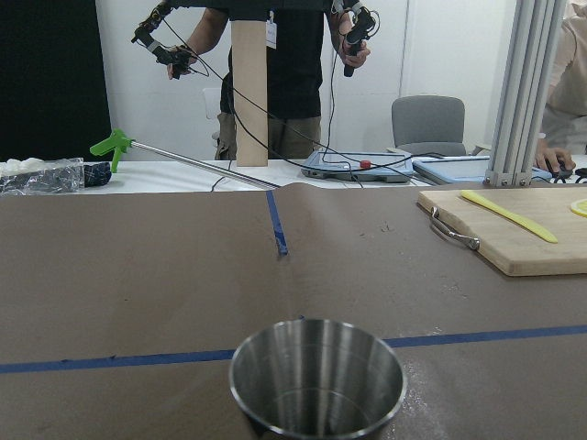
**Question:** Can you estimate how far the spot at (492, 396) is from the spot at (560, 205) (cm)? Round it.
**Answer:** 40

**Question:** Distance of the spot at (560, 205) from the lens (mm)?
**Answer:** 566

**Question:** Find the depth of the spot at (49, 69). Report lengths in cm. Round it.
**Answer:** 212

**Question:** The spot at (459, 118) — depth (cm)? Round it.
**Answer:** 233

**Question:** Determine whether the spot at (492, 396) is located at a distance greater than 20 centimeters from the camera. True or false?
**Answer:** True.

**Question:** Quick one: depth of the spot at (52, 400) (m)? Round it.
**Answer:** 0.26

